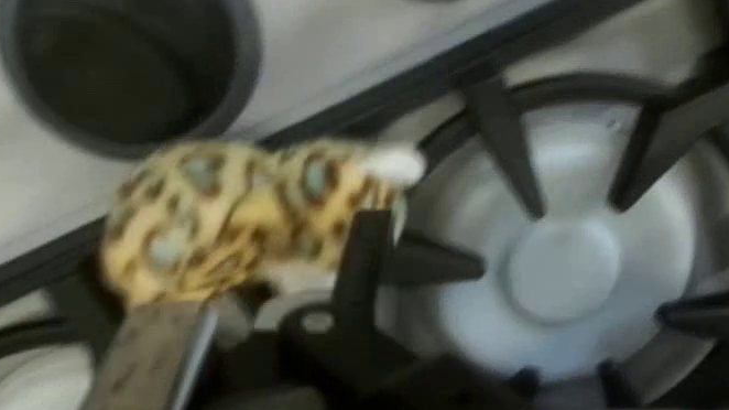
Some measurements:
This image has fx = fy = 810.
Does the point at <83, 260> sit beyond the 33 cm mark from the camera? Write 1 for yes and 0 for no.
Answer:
0
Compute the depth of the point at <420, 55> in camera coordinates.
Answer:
Approx. 20.9 cm
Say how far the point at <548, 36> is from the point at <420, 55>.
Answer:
Approx. 3.4 cm
